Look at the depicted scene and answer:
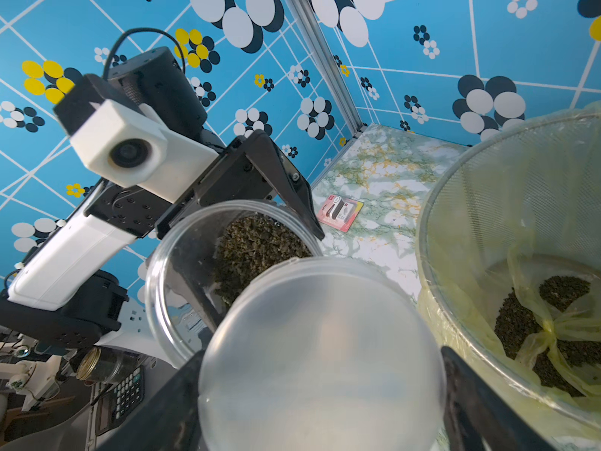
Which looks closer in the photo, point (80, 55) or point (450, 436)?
point (450, 436)

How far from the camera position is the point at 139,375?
81.0 cm

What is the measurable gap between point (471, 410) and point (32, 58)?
2.648 ft

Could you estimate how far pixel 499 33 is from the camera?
1.294 feet

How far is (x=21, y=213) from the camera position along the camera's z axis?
0.608 metres

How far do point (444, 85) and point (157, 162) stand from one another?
0.615 m

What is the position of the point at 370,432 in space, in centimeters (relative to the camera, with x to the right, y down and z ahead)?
(2.2, 6.0, 7.9)

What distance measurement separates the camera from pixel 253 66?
2.291 feet

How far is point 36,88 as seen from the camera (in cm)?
53.5

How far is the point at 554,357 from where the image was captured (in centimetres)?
33.3

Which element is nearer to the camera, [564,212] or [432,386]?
[432,386]

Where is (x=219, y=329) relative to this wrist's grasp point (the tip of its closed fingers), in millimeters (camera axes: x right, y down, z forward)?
(-32, -17, -12)

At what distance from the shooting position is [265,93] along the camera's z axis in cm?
74.3

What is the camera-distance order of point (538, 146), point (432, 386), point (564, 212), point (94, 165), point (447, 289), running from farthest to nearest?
point (564, 212)
point (538, 146)
point (447, 289)
point (94, 165)
point (432, 386)

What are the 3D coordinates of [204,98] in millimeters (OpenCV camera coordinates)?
(-254, -317, 678)

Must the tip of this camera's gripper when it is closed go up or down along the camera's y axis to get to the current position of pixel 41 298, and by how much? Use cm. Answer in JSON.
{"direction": "down", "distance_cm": 3.0}

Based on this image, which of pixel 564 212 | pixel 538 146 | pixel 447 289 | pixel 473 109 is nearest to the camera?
pixel 447 289

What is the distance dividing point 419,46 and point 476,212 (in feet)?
1.285

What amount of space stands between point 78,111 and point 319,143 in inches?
32.49

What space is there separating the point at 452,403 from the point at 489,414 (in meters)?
0.016

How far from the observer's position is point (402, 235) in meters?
0.584

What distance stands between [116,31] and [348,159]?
25.23 inches

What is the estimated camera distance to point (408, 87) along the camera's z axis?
617 mm

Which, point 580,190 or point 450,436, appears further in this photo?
point 580,190

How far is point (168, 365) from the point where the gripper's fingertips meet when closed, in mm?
841

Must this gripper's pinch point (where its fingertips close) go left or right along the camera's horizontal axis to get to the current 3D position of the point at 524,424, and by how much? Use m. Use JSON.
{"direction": "right", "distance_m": 0.048}

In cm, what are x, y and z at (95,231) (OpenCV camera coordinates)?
(-20.6, 0.5, 26.4)
